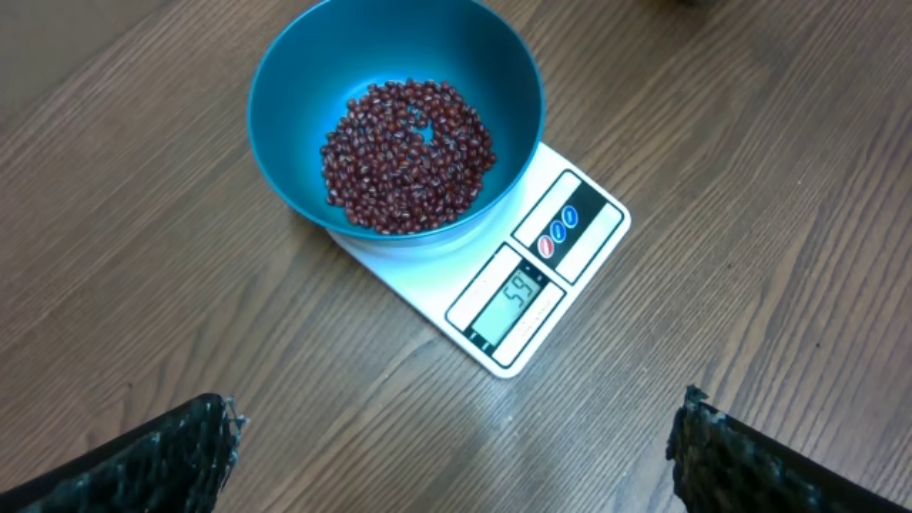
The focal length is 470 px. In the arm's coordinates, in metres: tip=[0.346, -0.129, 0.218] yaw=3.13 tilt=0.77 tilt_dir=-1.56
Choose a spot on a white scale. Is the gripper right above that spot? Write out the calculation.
White scale: pixel (492, 277)
Going straight down, the gripper lands at: (462, 412)
Offset right in the picture ≈ 0.019 m
Offset up in the picture ≈ 0.087 m
Picture right, in the arm's axes = (cos(yaw), sin(yaw)) = (cos(3.13), sin(3.13)) = (-1.000, 0.012)
Picture up, in the arm's axes = (-sin(yaw), cos(yaw)) = (-0.012, -1.000)
Move = offset right * picture right + offset up * picture up = 0.019 * (-1.000, 0.012) + 0.087 * (-0.012, -1.000) = (-0.020, -0.087) m
Goal = tip + move = (0.346, -0.129) + (-0.020, -0.087) = (0.326, -0.216) m
Distance to move = sqrt((-0.020)^2 + (-0.087)^2) = 0.089 m
Lined up (within 0.02 m)? 0.089 >= 0.02, so no
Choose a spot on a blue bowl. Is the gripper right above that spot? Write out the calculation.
Blue bowl: pixel (359, 43)
Going straight down, the gripper lands at: (462, 412)
Offset right in the picture ≈ -0.070 m
Offset up in the picture ≈ 0.231 m
Picture right, in the arm's axes = (cos(yaw), sin(yaw)) = (cos(3.13), sin(3.13)) = (-1.000, 0.012)
Picture up, in the arm's axes = (-sin(yaw), cos(yaw)) = (-0.012, -1.000)
Move = offset right * picture right + offset up * picture up = -0.070 * (-1.000, 0.012) + 0.231 * (-0.012, -1.000) = (0.067, -0.232) m
Goal = tip + move = (0.346, -0.129) + (0.067, -0.232) = (0.413, -0.361) m
Distance to move = sqrt(0.067^2 + (-0.232)^2) = 0.241 m
Lined up (within 0.02 m)? 0.241 >= 0.02, so no
